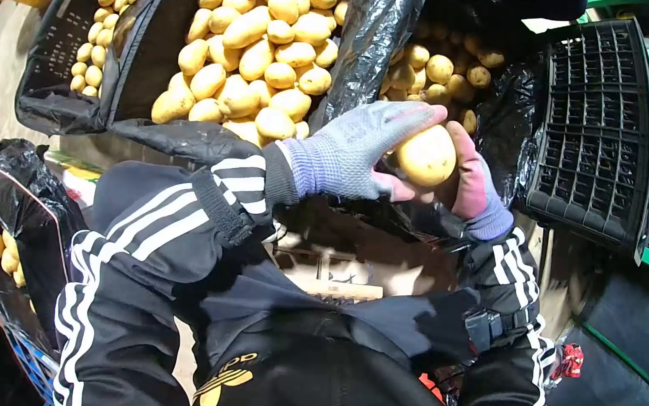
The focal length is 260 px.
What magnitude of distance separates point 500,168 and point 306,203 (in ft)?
1.581

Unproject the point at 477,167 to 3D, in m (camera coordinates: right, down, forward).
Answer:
(0.159, -0.037, 0.234)

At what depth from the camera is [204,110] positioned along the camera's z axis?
0.448 m

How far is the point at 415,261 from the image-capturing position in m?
0.764

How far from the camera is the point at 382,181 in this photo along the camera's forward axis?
242 millimetres

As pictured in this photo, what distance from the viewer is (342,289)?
0.496 metres

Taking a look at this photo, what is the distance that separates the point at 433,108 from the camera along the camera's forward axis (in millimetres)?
219

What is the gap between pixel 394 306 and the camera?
1.336 feet

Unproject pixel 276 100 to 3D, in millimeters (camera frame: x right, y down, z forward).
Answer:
(-98, -208, 492)

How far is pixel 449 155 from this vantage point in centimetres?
23.0

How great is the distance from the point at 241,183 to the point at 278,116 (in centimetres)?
30.2

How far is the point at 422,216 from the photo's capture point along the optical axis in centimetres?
37.2

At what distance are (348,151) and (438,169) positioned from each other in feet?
0.290

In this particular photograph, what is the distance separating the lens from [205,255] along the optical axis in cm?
20.2

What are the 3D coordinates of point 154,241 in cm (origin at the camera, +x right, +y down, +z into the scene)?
(-13.4, 3.1, 17.2)
